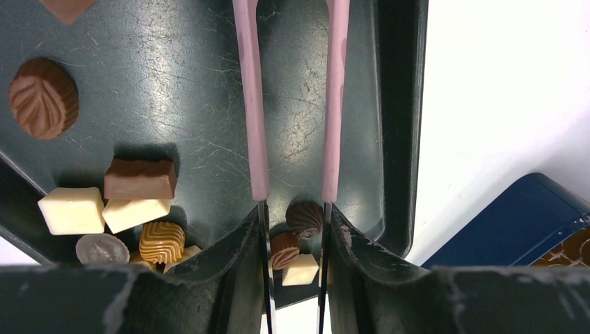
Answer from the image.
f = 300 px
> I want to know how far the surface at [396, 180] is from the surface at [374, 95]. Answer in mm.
68 mm
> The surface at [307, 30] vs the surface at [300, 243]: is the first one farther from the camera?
no
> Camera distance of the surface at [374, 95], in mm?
185 mm
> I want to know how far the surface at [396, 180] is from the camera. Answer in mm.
219 mm
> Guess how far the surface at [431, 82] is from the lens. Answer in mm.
190 mm
